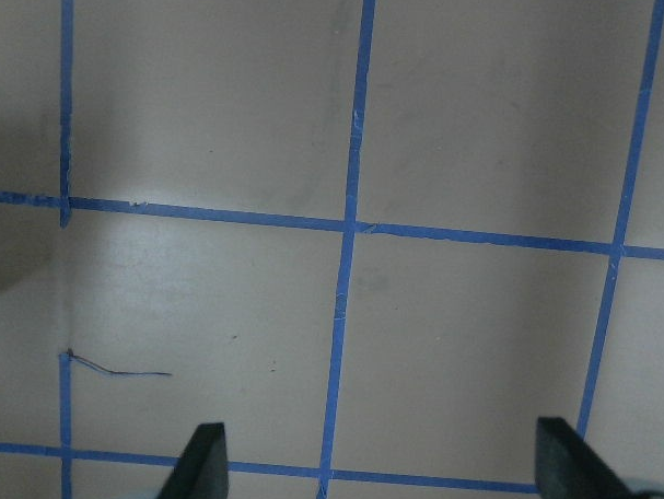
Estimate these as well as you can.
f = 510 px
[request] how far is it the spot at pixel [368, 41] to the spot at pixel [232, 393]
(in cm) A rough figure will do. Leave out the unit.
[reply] 33
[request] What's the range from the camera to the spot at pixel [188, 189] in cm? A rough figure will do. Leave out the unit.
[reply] 44
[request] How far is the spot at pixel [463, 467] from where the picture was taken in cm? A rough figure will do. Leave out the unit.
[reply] 49
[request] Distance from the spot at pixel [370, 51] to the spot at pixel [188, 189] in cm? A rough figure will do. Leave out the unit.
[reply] 19
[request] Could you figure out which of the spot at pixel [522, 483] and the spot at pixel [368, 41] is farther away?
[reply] spot at pixel [522, 483]
